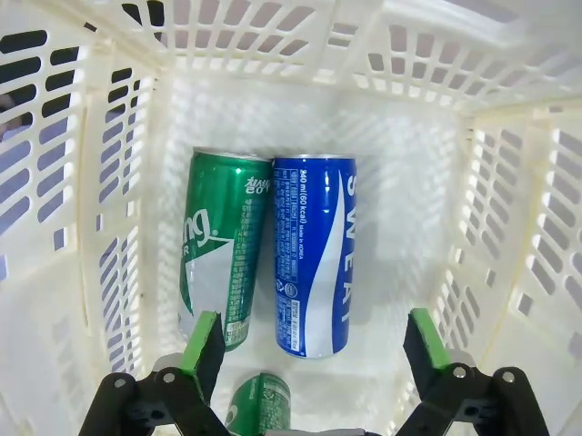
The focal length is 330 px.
Input: When you look at this photo, can you tell me which of the two, the green can at (261, 401) or point (176, 410), is positioned farther away from the camera that took it?
[A] point (176, 410)
[B] the green can at (261, 401)
Output: B
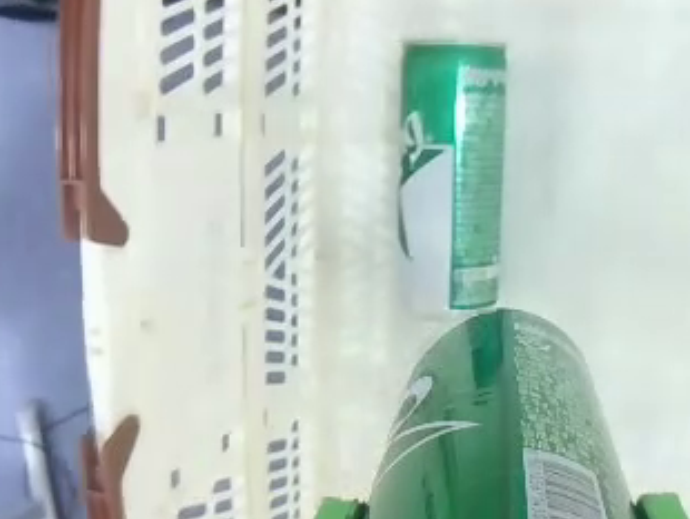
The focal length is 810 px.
Input: When you look at this photo, can you tell me which of the two, point (21, 344) or the held can at (504, 495), is positioned farther away from the camera that took it?
[A] the held can at (504, 495)
[B] point (21, 344)
Output: B
